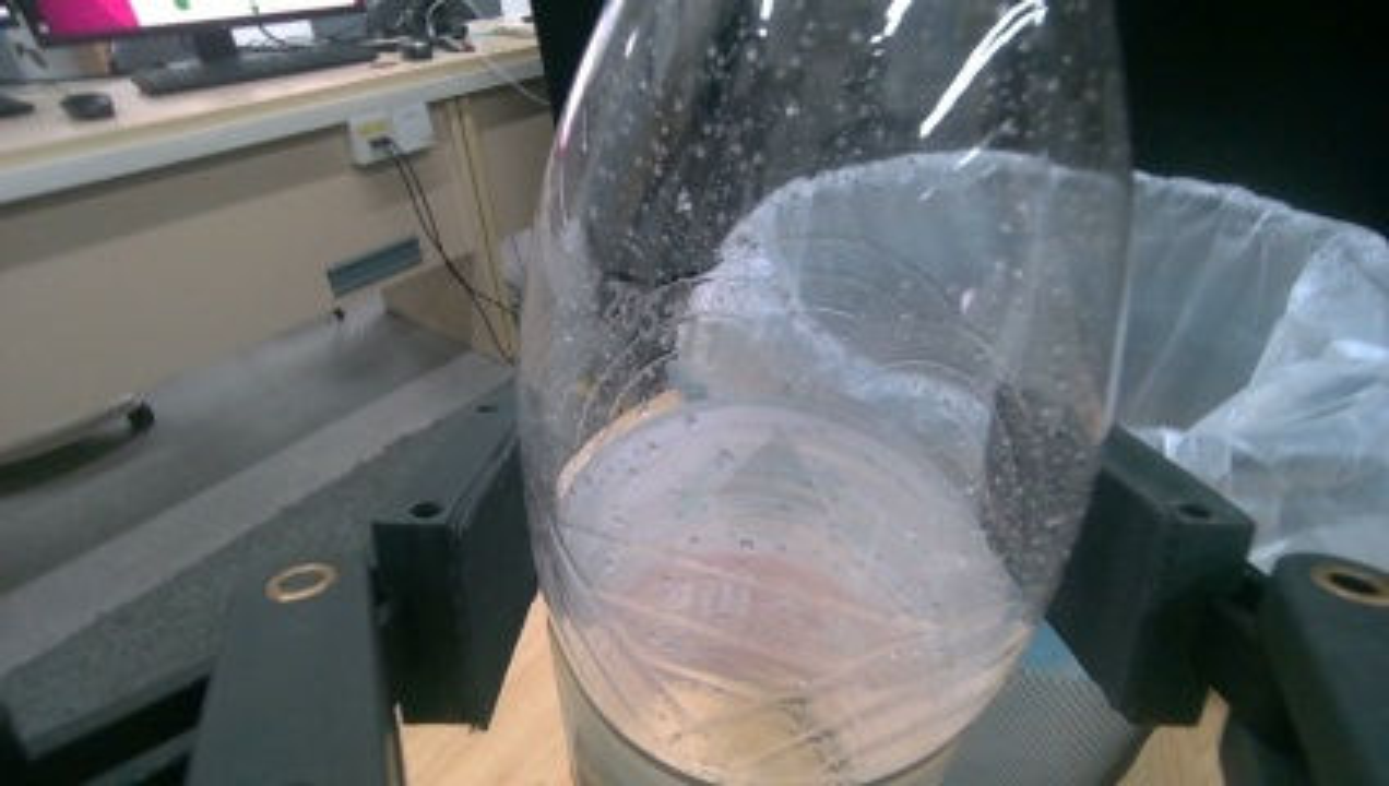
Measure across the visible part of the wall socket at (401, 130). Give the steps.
Actual span ≈ 16.5 cm
Edges: (351, 144), (430, 122)
Span in the image = √((430 - 351)² + (144 - 122)²) = 82 px
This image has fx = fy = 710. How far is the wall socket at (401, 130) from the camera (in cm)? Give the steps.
Depth = focal length · actual span / span in the image = 710 · 16.5 / 82 = 142.9 cm
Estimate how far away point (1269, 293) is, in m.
0.295
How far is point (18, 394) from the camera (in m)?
1.115
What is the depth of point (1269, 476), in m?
0.178
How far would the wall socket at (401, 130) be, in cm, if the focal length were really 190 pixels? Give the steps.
Depth = focal length · actual span / span in the image = 190 · 16.5 / 82 = 38.2 cm
